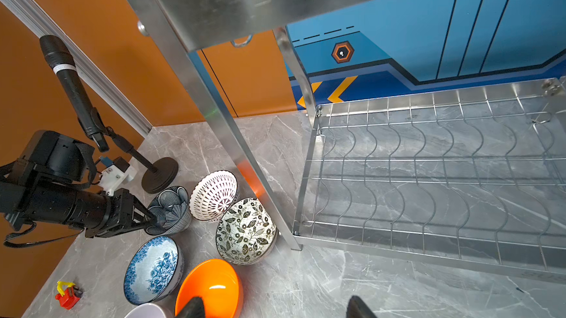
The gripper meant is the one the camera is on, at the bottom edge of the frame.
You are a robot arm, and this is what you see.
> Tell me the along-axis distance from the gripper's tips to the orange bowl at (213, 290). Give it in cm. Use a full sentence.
Looking down the gripper's axis, the fingertips are behind the orange bowl at (213, 290) by 19.6 cm.
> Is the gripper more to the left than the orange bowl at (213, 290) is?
no
